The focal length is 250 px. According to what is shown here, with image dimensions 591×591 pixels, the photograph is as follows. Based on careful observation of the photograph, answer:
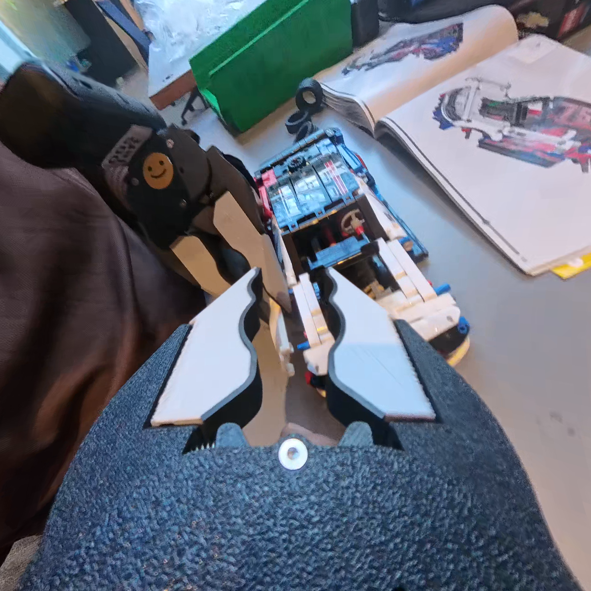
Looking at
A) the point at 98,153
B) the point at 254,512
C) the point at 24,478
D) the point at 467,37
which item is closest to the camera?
the point at 254,512

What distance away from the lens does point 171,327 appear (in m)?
0.266

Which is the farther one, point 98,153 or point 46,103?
point 98,153

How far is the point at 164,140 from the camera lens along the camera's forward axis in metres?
0.178

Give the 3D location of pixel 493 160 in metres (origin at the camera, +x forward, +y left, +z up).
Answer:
(0.234, -0.186, 0.127)

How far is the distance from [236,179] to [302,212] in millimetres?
61

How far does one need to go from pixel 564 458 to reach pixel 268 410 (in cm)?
18.7

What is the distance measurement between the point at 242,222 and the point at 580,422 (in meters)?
0.240

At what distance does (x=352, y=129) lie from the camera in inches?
14.14

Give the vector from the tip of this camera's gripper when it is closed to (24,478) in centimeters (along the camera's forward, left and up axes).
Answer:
(3.8, 20.8, -15.4)

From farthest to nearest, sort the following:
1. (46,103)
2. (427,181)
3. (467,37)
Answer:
(467,37) > (427,181) > (46,103)

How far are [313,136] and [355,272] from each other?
0.195m

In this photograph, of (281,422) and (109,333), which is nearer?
(281,422)

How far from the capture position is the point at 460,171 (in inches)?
9.34

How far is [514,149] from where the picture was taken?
0.232m

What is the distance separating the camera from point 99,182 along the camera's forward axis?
0.281 metres

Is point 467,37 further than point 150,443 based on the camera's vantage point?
Yes

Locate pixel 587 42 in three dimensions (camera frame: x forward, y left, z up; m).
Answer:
(0.268, -0.316, 0.274)

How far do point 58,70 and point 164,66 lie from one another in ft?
2.935

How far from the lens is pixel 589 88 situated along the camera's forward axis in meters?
0.232

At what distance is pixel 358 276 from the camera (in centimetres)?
19.7

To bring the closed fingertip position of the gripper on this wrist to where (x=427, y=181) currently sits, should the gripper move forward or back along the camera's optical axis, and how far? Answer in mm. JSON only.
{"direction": "forward", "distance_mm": 111}

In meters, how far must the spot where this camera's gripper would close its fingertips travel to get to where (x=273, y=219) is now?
0.100

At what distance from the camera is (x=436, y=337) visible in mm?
149

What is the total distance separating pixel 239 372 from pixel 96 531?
0.131ft

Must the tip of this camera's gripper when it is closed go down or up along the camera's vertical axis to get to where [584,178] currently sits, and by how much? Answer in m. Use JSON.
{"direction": "up", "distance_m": 0.080}

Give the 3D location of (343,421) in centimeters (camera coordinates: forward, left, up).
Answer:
(7.6, -1.5, -3.9)
